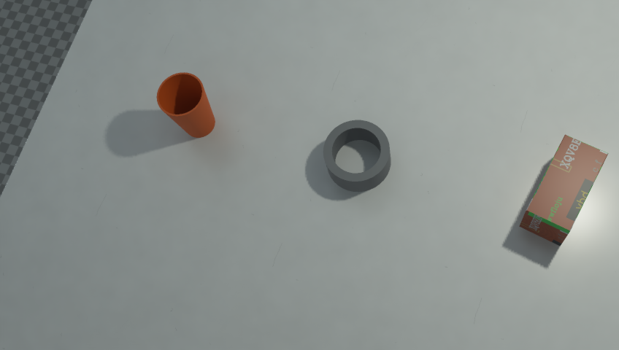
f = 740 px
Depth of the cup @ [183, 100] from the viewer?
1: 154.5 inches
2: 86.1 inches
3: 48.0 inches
3: 48.0 inches
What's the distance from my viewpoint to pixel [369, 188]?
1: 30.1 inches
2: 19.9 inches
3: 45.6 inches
3: 45.6 inches
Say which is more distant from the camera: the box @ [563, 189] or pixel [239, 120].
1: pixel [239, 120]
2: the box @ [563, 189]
1: pixel [239, 120]
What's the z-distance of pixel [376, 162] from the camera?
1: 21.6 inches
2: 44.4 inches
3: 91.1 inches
2: 44.4 inches
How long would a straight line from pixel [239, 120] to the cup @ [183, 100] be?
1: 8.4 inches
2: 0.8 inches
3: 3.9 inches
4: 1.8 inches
3: 3.9 inches
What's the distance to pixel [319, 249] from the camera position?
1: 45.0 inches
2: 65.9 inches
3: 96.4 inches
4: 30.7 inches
1: 45.0 inches
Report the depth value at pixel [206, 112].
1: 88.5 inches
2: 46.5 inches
2: 46.5 inches
